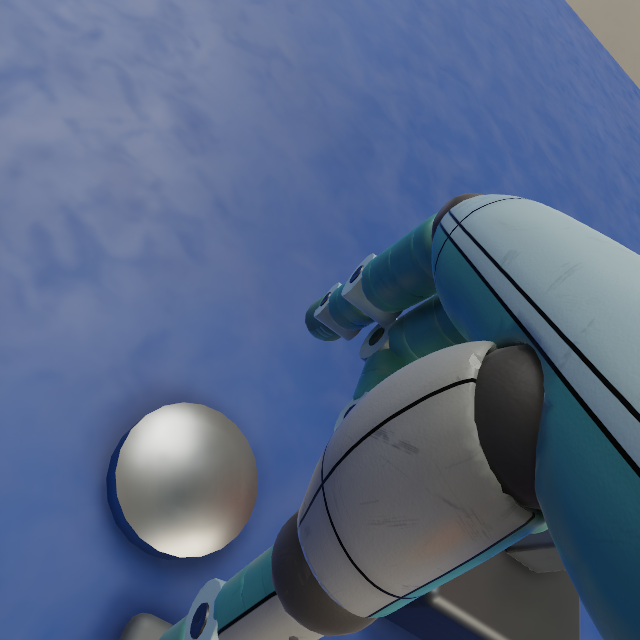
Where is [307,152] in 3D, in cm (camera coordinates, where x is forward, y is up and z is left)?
(40.6, 12.2, 0.9)

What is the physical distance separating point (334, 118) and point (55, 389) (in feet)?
1.013

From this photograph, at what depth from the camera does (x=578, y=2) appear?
246.7cm

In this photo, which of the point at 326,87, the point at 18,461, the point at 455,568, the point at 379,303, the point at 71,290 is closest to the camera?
the point at 455,568

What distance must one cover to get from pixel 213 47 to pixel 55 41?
114 mm

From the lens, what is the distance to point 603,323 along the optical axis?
79 millimetres

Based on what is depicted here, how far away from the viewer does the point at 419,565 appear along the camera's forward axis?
0.309ft

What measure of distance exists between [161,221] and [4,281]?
0.289 feet

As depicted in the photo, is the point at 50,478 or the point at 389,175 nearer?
the point at 50,478

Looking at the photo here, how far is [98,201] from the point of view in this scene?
0.285 m

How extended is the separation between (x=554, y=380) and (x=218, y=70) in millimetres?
369

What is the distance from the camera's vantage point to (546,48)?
88.7cm

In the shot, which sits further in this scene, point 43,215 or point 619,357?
point 43,215

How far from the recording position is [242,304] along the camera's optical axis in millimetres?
313

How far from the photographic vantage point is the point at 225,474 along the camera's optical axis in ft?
0.805

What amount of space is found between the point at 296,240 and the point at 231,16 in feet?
0.633

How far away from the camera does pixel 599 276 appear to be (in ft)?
0.288

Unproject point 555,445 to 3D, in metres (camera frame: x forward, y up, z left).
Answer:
(0.075, -0.017, -0.032)

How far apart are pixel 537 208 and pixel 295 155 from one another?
0.301 m

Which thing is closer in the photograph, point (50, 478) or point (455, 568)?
point (455, 568)

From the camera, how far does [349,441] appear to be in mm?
99

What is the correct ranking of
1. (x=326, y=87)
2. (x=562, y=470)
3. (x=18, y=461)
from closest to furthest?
(x=562, y=470) → (x=18, y=461) → (x=326, y=87)

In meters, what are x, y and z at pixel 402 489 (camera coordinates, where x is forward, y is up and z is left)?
(0.090, -0.027, -0.013)
